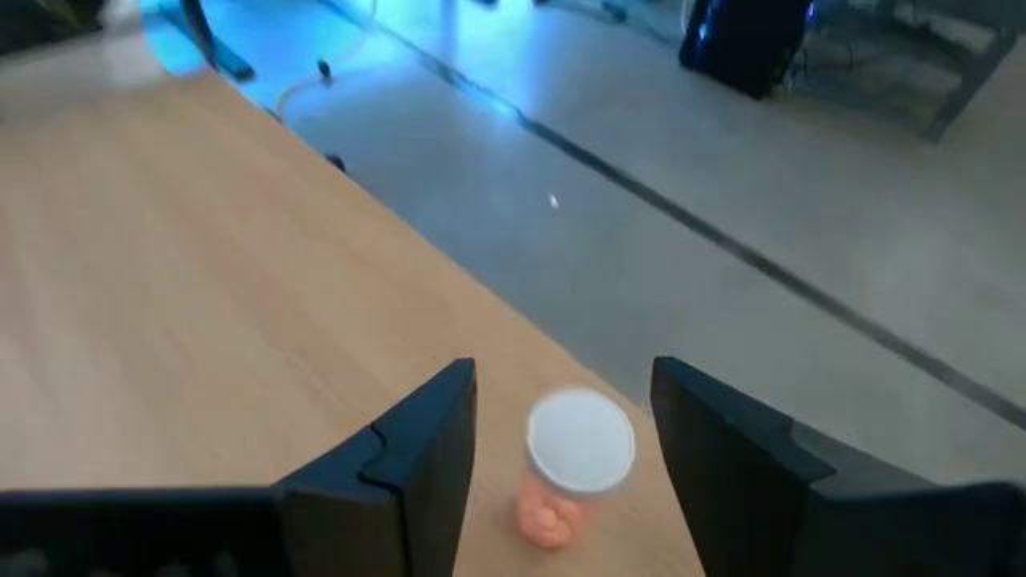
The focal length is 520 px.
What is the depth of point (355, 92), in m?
2.115
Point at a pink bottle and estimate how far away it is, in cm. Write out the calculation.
Pixel: (579, 425)
Endpoints: (531, 464), (625, 476)
Size in the image = √((625 - 531)² + (476 - 464)²) = 95 px
Physical size ≈ 2.1 cm
Distance = focal length · physical size / size in the image = 520 · 2.1 / 95 = 11.5 cm
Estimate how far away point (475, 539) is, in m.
0.166
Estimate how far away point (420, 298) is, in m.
0.226
